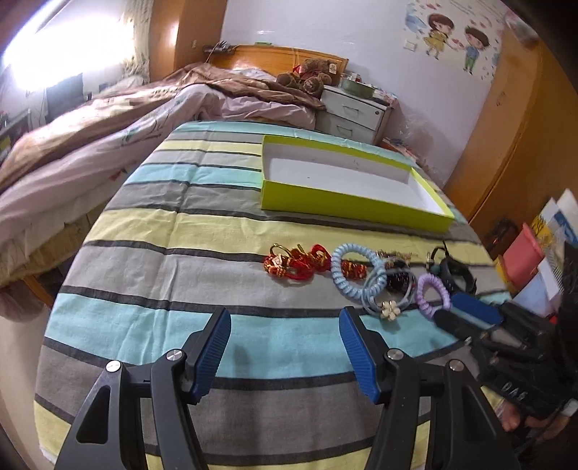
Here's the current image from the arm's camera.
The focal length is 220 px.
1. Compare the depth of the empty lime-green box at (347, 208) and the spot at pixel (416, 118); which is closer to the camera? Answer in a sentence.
Between the empty lime-green box at (347, 208) and the spot at pixel (416, 118), the one closer to the camera is the empty lime-green box at (347, 208).
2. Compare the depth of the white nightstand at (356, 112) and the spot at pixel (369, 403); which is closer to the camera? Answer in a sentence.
Between the white nightstand at (356, 112) and the spot at pixel (369, 403), the one closer to the camera is the spot at pixel (369, 403).
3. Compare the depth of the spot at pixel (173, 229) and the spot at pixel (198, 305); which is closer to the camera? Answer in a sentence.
Between the spot at pixel (173, 229) and the spot at pixel (198, 305), the one closer to the camera is the spot at pixel (198, 305).
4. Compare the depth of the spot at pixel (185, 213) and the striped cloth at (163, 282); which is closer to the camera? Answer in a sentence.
Between the spot at pixel (185, 213) and the striped cloth at (163, 282), the one closer to the camera is the striped cloth at (163, 282).
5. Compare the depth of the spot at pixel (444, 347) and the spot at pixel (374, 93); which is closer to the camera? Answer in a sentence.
Between the spot at pixel (444, 347) and the spot at pixel (374, 93), the one closer to the camera is the spot at pixel (444, 347).
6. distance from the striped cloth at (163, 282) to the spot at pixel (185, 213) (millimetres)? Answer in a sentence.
Taking depth into account, the striped cloth at (163, 282) and the spot at pixel (185, 213) are 80 millimeters apart.
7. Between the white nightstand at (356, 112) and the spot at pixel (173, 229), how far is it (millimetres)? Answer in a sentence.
From the spot at pixel (173, 229) to the white nightstand at (356, 112) it is 1273 millimeters.
